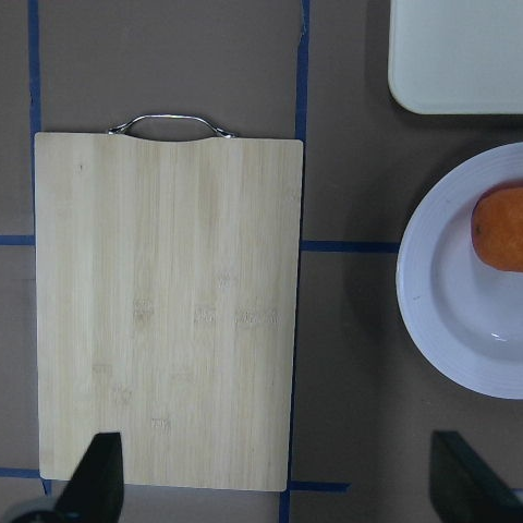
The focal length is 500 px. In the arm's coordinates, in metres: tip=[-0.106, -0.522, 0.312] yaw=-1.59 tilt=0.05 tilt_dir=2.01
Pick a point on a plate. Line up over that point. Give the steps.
Plate: at (497, 329)
Spot straight below the gripper: (261, 282)
Offset right in the picture ≈ 0.216 m
Offset up in the picture ≈ -0.045 m
Picture right, in the arm's axes = (cos(yaw), sin(yaw)) = (cos(-1.59), sin(-1.59)) = (-0.019, -1.000)
Picture up, in the arm's axes = (-sin(yaw), cos(yaw)) = (1.000, -0.019)
Move = offset right × picture right + offset up × picture up = 0.216 × (-0.019, -1.000) + (-0.045) × (1.000, -0.019) = (-0.049, -0.215) m
Goal = tip + move = (-0.106, -0.522) + (-0.049, -0.215) = (-0.155, -0.737) m
Length of the move = √((-0.049)² + (-0.215)²) = 0.221 m
Lined up to begin with (within 0.02 m)? 0.221 ≥ 0.02, so no
